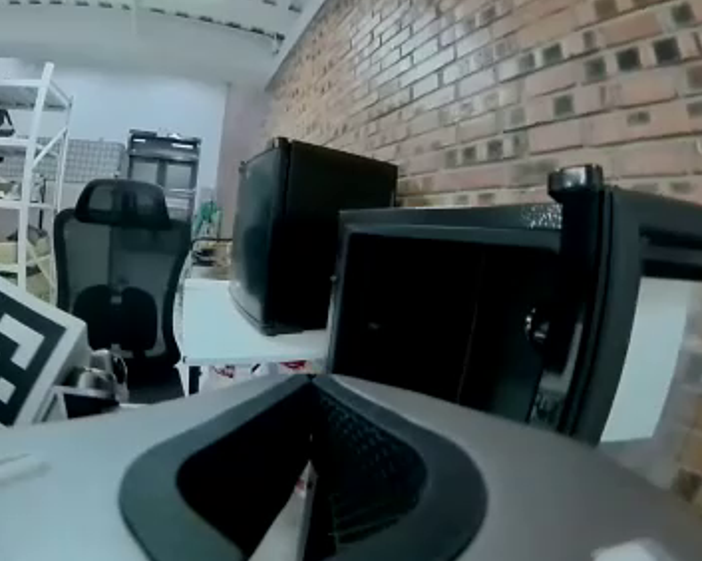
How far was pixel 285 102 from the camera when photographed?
1.91m

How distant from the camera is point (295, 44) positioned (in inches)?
68.89

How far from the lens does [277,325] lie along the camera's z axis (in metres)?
0.70

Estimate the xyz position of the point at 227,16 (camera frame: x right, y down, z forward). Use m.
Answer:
(-0.963, -2.114, 1.728)

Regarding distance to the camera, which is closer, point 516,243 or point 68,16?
point 516,243

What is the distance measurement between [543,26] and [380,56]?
25.31 inches

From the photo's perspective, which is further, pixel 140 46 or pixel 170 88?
pixel 170 88

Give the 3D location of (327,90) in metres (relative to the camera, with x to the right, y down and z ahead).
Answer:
(-0.101, -0.934, 1.295)

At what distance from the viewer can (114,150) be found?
2.36 meters

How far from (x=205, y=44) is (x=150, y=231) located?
220.6 cm

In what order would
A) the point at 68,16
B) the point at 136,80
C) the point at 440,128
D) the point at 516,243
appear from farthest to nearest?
the point at 136,80 → the point at 68,16 → the point at 440,128 → the point at 516,243

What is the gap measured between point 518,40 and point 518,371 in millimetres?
665

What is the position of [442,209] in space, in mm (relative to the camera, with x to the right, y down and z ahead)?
(88, -65, 278)

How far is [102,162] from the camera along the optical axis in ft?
7.57

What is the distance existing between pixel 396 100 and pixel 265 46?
7.330 feet

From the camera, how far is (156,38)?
5.589 ft

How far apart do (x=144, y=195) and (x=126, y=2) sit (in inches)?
87.77

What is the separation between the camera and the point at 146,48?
1698 millimetres

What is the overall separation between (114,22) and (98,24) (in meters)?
0.14

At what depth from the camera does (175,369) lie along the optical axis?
97.0 centimetres

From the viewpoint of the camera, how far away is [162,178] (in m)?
4.45

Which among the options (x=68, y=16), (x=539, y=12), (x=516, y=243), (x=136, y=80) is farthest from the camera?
(x=136, y=80)

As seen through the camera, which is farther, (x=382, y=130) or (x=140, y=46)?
(x=140, y=46)
